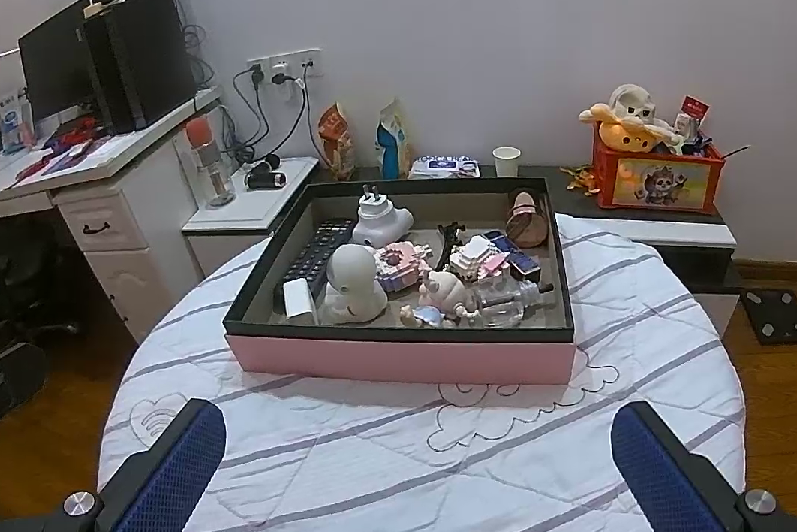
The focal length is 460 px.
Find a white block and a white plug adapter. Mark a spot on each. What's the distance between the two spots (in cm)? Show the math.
White block: at (299, 298), depth ≈ 39.8 cm
White plug adapter: at (378, 218), depth ≈ 48.2 cm
Gap in the image plane ≈ 10.2 cm
Depth gap = 48.2 - 39.8 = 8.4 cm
Total distance = √(gap in the image plane² + depth gap²) = √(10.2² + 8.4²) = 13.2 cm
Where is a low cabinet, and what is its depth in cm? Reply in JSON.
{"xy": [648, 218], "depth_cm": 104.4}
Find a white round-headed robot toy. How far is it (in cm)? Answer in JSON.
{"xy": [353, 282], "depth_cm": 39.0}
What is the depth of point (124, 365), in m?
1.41
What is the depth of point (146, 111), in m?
1.05
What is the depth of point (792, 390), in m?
1.00
